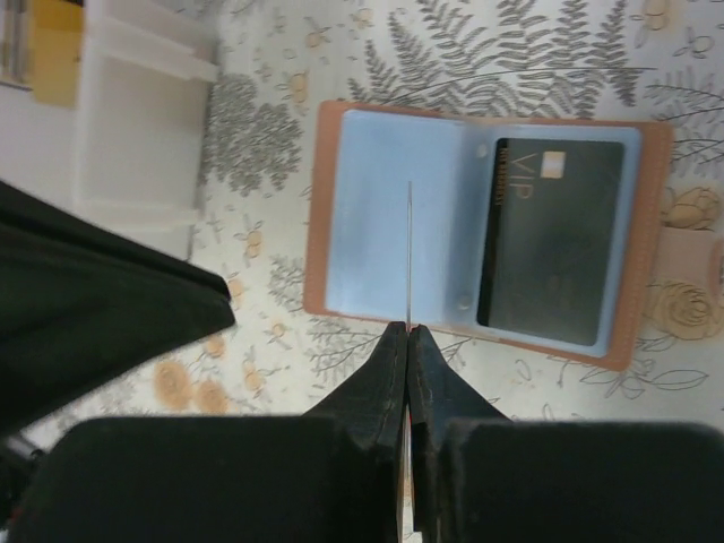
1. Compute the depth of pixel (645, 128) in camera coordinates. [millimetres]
roughly 185 millimetres
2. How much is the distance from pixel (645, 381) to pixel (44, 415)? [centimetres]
roughly 21.6 centimetres
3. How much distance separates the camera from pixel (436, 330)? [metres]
roughly 0.247 metres
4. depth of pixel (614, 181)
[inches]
roughly 7.4 inches
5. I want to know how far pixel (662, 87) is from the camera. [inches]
roughly 7.3 inches
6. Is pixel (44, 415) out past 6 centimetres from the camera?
yep
